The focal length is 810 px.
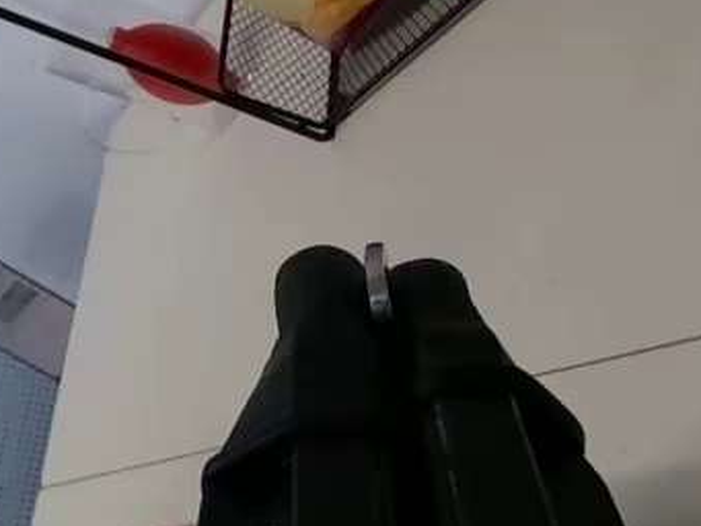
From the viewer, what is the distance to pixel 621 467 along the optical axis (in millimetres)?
217

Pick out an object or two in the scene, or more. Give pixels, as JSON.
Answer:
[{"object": "wire rack", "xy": [260, 79]}]

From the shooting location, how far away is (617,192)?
9.59 inches

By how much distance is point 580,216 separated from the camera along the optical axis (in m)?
0.253

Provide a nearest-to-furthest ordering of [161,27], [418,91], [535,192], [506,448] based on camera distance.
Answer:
[506,448]
[535,192]
[418,91]
[161,27]

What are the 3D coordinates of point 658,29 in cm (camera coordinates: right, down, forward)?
(9.3, -7.1, 24.7)

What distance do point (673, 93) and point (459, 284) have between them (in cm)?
17.1

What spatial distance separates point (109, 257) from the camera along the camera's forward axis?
72.9 centimetres

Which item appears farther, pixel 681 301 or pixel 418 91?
pixel 418 91

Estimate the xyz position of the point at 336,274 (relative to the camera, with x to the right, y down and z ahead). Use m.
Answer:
(-0.002, 0.001, 0.092)

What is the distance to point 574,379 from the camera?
0.238m

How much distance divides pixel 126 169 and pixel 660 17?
23.51 inches

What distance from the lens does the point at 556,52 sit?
0.283 metres

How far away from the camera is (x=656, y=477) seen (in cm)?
20.8

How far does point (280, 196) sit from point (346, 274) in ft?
1.184

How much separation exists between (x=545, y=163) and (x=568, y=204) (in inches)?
0.83

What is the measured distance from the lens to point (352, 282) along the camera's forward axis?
0.302 feet
